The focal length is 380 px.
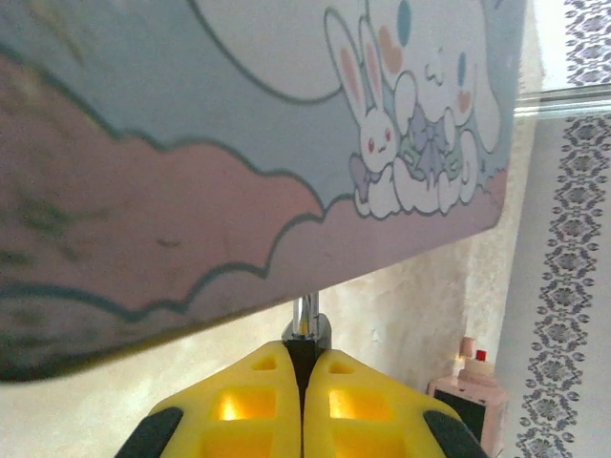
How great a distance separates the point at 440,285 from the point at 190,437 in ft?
1.02

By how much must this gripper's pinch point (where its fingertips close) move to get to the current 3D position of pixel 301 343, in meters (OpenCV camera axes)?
(-0.002, -0.008, -0.005)

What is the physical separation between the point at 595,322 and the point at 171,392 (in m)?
0.68

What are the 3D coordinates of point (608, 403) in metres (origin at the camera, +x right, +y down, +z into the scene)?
(0.445, 0.252, 0.539)

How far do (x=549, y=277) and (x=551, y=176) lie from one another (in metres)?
0.19

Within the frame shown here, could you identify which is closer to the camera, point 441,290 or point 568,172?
point 441,290

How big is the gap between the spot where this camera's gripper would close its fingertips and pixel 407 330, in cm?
21.0

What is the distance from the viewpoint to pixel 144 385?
11.9 centimetres

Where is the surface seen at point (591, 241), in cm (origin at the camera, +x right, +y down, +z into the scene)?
(48.0, 2.1, 61.3)

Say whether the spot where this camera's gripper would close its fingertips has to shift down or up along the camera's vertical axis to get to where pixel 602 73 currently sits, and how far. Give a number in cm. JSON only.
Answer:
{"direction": "up", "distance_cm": 29.8}

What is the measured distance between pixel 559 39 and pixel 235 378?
2.423 ft

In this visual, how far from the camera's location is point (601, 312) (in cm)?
57.6

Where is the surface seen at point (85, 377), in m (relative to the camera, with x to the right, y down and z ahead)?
(-0.061, 0.042, 0.104)

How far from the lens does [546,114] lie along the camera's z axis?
71.3cm

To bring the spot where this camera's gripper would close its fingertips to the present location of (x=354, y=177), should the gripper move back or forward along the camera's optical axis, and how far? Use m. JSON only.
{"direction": "back", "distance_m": 0.025}

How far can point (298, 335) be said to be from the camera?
0.297ft

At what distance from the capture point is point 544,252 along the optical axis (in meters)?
0.65

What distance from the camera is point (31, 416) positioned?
95 millimetres

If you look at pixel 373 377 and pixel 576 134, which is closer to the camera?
pixel 373 377

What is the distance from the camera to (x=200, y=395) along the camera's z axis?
0.07 metres

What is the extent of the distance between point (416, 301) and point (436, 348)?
0.08m

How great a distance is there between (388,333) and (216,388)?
20.5cm

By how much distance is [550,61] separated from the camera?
0.63 meters

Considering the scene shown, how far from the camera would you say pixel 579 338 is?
0.58m

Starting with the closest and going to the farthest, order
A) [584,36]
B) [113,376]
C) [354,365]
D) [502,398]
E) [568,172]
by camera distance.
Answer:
[354,365]
[113,376]
[502,398]
[584,36]
[568,172]

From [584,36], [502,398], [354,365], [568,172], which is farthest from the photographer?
[568,172]

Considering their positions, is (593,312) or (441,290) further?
(593,312)
